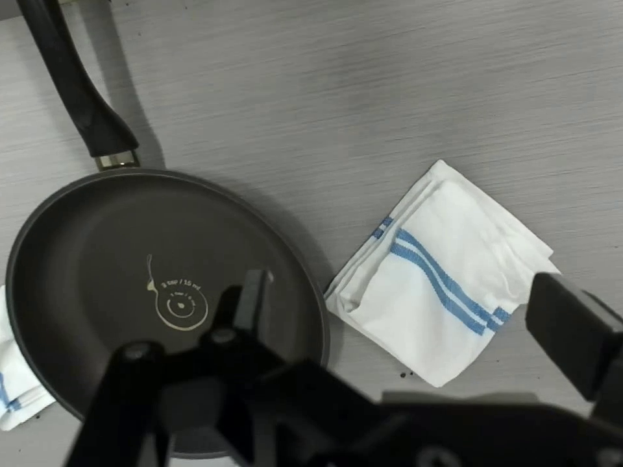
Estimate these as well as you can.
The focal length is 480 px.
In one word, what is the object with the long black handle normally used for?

Frying

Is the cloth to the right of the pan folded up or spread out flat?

Folded up

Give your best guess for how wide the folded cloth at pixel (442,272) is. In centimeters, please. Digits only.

17.6

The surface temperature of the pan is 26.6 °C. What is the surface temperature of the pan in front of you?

26.6 °C

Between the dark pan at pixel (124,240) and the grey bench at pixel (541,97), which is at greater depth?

dark pan

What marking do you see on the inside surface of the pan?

Pale concentric rings with small text

